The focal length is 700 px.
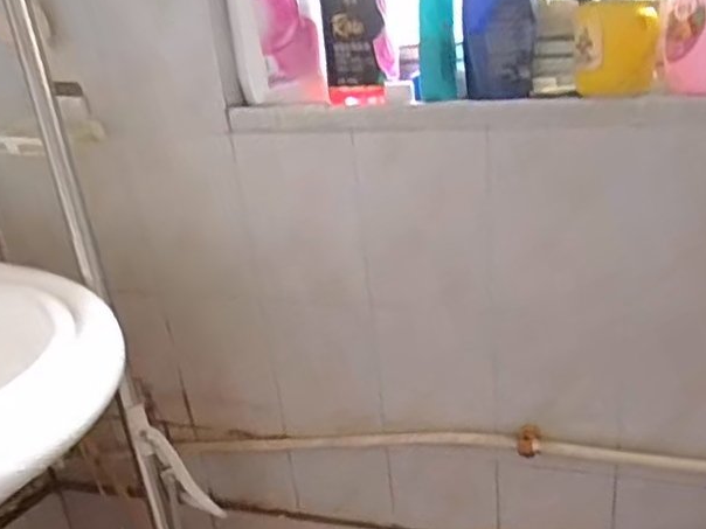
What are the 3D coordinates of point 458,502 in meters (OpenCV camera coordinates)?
(0.141, 0.318, 0.880)

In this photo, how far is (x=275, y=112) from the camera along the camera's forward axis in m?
0.832

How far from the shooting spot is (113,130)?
35.91 inches

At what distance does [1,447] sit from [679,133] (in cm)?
64.8

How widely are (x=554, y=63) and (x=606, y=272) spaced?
235 mm

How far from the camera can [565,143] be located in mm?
709

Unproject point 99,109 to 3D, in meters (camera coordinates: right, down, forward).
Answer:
(-0.284, -0.168, 0.915)

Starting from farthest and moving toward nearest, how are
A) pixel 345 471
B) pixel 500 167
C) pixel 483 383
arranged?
pixel 345 471 → pixel 483 383 → pixel 500 167

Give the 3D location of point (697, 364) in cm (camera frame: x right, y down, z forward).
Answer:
(38.6, 11.0, 72.5)

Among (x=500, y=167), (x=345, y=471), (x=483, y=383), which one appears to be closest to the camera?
(x=500, y=167)

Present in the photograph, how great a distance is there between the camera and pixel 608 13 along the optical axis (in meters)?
0.641

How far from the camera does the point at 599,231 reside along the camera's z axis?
735 mm

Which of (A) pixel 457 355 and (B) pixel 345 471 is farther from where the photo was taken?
(B) pixel 345 471

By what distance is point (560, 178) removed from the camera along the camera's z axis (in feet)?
2.388

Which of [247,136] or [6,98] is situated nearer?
[247,136]

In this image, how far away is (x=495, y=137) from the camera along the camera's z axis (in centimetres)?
73.0

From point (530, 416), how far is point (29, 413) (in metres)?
0.527

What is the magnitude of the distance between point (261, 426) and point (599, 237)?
1.722ft

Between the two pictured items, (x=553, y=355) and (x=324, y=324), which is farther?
(x=324, y=324)

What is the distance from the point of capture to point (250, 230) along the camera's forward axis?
0.890 meters

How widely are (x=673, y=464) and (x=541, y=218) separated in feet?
1.099

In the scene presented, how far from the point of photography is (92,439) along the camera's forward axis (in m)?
1.045

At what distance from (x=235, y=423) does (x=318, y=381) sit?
0.154 m
